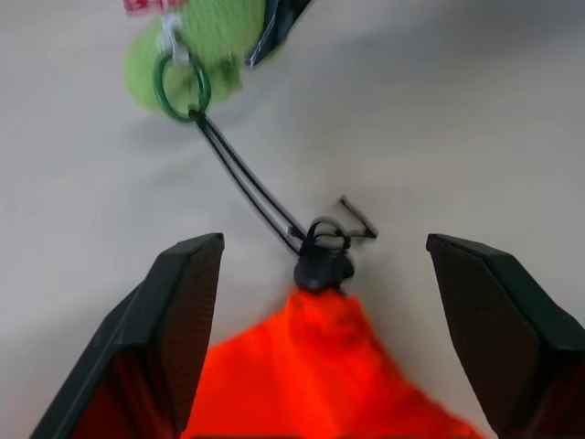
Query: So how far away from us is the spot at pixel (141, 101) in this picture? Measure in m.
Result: 0.147 m
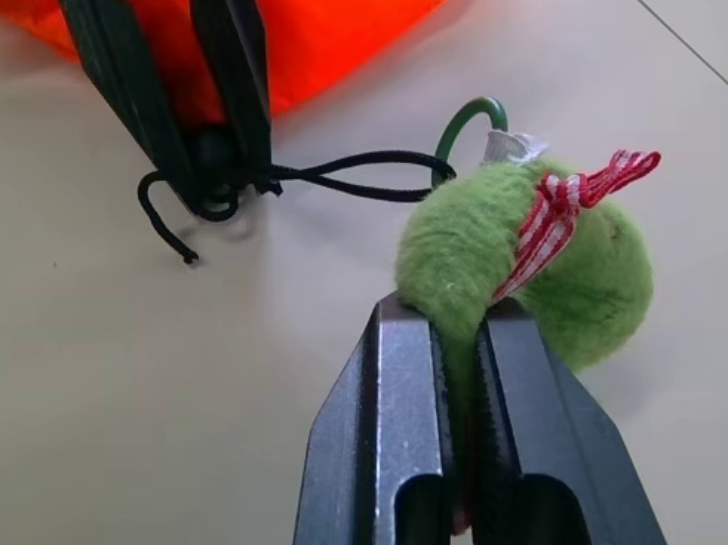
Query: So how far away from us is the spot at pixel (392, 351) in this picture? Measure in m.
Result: 0.071 m
